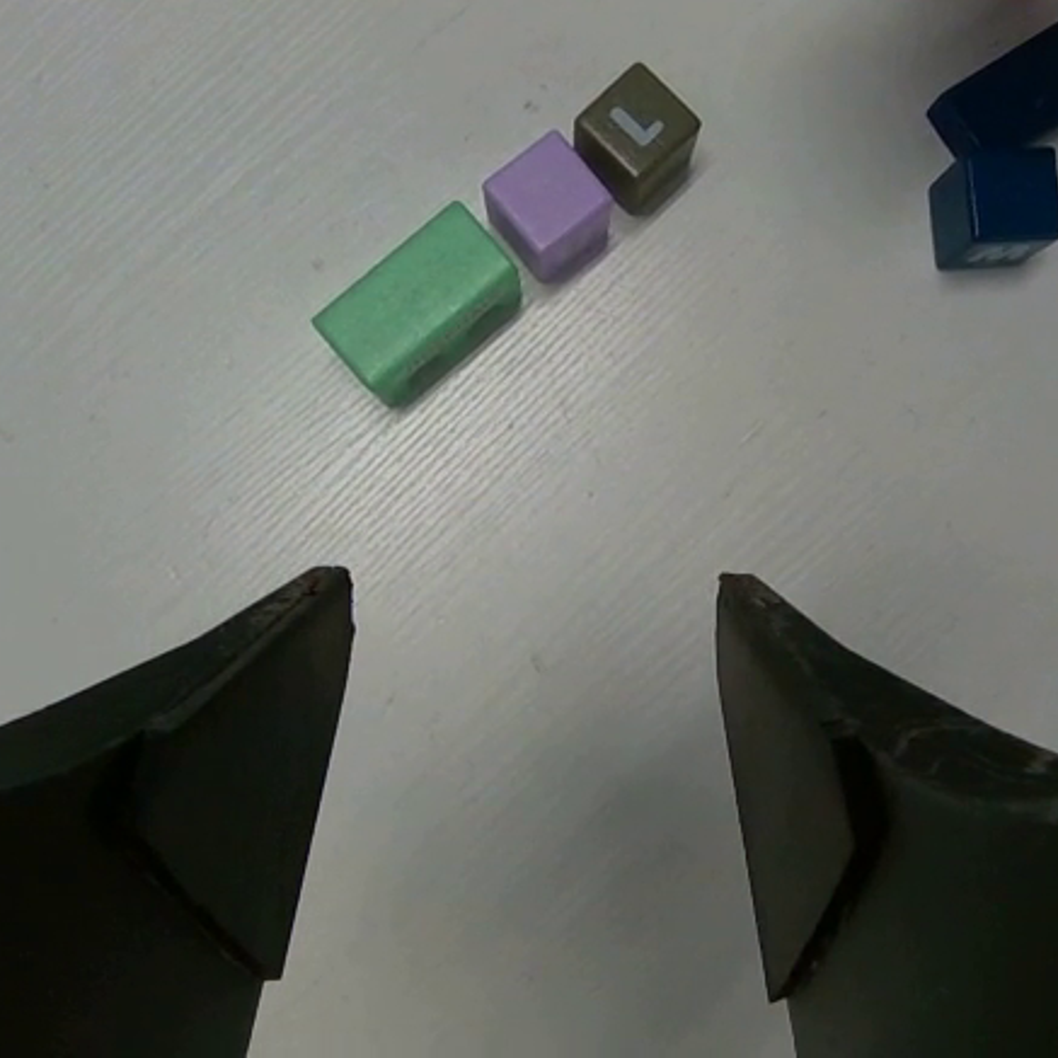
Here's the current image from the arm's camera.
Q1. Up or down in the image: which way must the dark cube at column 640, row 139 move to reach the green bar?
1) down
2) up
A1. 1)

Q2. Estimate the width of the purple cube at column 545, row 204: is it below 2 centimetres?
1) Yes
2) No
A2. 2)

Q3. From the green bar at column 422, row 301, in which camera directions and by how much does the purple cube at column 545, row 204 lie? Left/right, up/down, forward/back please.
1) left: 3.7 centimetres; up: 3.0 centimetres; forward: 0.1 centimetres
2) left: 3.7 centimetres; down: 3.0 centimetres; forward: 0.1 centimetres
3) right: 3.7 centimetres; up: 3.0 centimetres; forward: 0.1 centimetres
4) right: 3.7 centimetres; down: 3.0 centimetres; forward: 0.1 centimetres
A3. 3)

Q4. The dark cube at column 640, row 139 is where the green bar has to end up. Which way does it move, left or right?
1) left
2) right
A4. 2)

